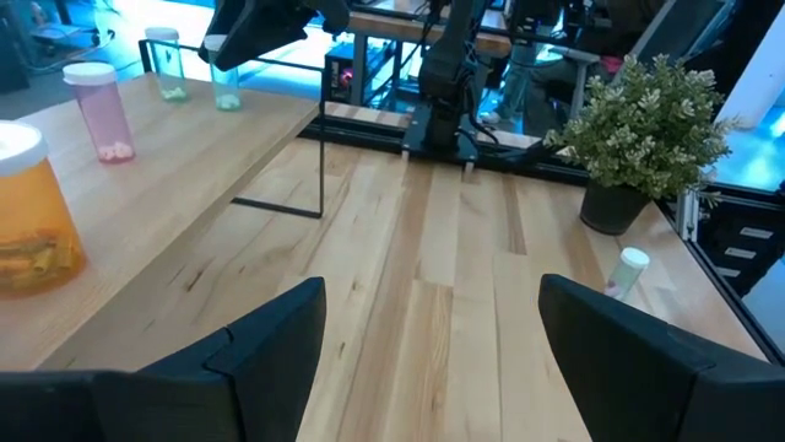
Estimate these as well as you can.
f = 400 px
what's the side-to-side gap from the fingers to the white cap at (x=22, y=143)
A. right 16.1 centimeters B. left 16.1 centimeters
B
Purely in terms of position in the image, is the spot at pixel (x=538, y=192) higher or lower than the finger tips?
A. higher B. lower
A
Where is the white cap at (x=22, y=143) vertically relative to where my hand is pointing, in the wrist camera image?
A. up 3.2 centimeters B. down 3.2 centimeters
A
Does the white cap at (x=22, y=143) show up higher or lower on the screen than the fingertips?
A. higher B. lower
A
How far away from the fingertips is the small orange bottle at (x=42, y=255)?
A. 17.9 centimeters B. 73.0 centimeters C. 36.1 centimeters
A
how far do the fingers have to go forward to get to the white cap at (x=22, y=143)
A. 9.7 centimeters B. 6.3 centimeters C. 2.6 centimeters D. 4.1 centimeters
B
